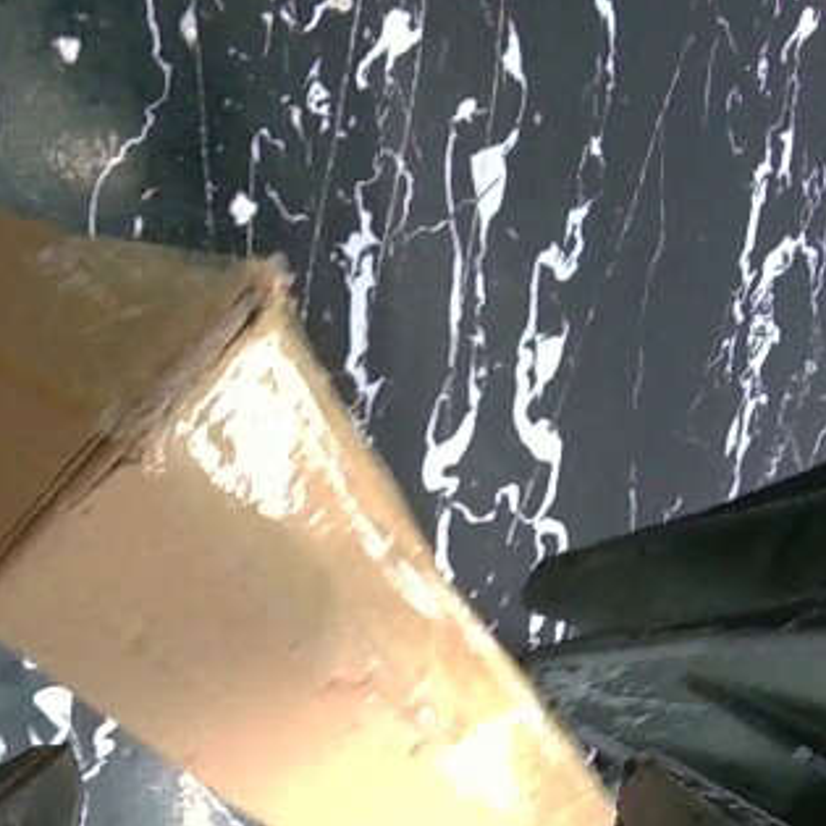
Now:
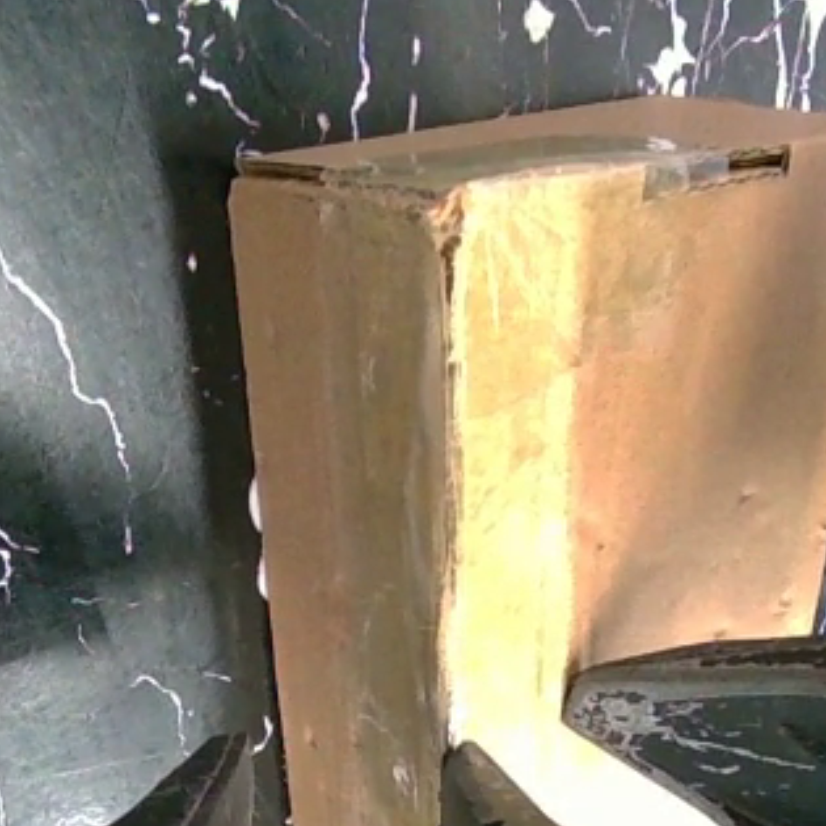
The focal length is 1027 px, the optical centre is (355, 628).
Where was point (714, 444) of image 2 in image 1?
hidden
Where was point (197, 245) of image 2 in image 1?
out of view
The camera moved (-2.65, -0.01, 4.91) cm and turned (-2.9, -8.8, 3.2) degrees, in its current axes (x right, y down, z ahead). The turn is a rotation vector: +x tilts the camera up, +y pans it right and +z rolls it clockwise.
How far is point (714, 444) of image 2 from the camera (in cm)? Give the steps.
Same point in image 1: hidden, so can't triangulate
Depth ~ 16.0 cm
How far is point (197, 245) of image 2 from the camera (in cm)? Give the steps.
Same point in image 1: out of view, so can't triangulate
Depth ~ 15.0 cm
